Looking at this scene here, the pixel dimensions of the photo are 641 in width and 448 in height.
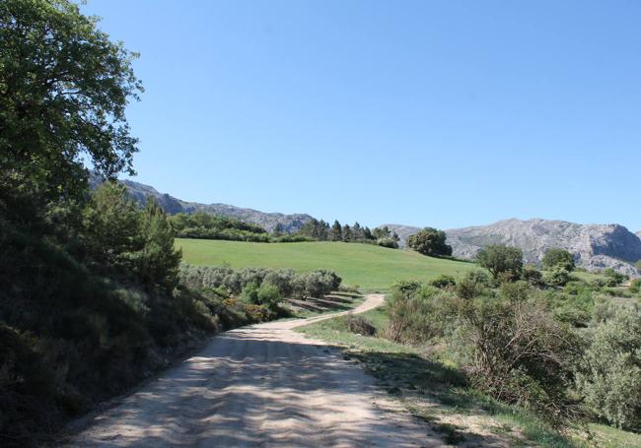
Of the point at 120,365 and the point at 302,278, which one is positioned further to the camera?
the point at 302,278

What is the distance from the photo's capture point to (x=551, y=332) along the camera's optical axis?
13922mm

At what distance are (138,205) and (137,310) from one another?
13.1 metres

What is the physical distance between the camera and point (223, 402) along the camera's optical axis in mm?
8844

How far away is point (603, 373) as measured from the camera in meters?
22.5

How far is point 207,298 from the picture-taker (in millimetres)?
35469

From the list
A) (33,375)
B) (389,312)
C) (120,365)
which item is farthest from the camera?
(389,312)

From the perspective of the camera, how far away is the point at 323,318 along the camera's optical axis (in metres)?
43.0

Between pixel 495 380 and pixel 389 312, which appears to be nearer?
pixel 495 380

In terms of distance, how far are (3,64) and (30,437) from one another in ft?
30.5

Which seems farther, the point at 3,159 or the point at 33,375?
the point at 3,159

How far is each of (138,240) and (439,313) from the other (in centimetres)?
1726

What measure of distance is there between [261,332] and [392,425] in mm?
21021

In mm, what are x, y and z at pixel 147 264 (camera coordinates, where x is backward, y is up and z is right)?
(-24531, -2231, -9550)

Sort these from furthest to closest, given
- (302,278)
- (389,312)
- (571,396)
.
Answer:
(302,278)
(389,312)
(571,396)

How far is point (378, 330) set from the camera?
39344 millimetres

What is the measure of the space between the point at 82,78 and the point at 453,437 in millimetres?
13857

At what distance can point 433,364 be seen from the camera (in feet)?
49.3

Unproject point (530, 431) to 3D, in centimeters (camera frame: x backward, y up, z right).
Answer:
(-762, -357, 359)

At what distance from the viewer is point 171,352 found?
16.2 meters

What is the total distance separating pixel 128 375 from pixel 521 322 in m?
11.5

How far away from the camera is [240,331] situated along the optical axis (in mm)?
28688

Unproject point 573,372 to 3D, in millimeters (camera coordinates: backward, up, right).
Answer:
(-22000, -7369, 12518)
